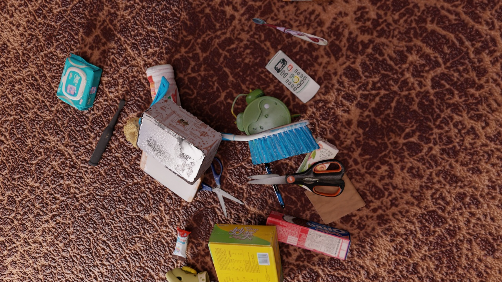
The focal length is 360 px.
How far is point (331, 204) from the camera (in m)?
0.875
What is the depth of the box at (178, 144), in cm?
88.4
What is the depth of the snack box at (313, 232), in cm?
89.7
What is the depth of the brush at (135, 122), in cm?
90.0
